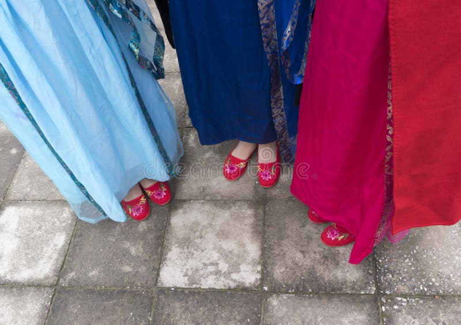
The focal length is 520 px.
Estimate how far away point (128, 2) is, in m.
1.521
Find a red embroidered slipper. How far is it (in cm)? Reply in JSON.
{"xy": [269, 172], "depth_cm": 197.9}
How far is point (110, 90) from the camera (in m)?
1.587
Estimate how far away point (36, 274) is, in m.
1.884
